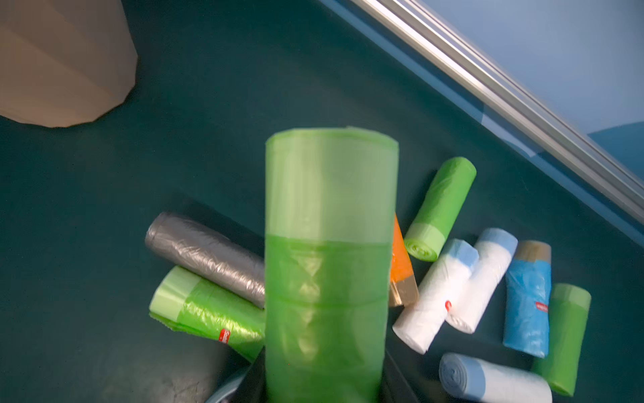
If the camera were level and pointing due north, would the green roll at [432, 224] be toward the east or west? East
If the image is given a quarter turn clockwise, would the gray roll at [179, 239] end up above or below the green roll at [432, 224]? Above
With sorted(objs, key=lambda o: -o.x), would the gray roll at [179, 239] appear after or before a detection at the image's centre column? After
